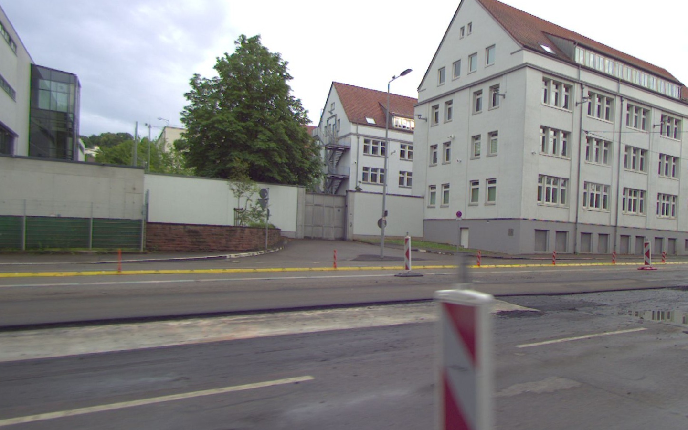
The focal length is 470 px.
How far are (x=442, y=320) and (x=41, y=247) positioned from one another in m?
20.9

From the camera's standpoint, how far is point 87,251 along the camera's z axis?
2278cm

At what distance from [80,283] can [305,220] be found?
3090 centimetres

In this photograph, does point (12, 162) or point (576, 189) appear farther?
point (576, 189)

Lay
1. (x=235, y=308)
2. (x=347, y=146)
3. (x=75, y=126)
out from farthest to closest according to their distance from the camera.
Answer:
(x=347, y=146), (x=75, y=126), (x=235, y=308)

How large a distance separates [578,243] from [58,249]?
36.7 metres

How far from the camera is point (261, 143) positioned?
1496 inches

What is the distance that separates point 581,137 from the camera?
1515 inches

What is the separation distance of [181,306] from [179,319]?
727 millimetres

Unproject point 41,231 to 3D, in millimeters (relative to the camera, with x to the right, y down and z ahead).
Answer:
(-13576, 737, 22490)

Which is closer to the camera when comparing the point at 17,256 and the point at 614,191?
the point at 17,256

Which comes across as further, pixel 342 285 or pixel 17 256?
pixel 17 256

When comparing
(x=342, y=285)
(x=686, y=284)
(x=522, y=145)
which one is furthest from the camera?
(x=522, y=145)

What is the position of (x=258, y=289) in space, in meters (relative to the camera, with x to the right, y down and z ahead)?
(-1.81, 1.54, 10.18)

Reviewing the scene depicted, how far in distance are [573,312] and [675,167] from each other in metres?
47.8

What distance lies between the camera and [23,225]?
2224 cm

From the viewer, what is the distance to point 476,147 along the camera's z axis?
40280 mm

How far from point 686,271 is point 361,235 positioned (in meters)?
27.3

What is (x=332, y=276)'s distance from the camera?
44.0 ft

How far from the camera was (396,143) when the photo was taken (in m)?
66.4

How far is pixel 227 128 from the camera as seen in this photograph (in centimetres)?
3878

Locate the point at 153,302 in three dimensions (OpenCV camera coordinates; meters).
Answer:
(-3.37, 1.50, 8.63)

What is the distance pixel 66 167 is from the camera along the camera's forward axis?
2744 cm
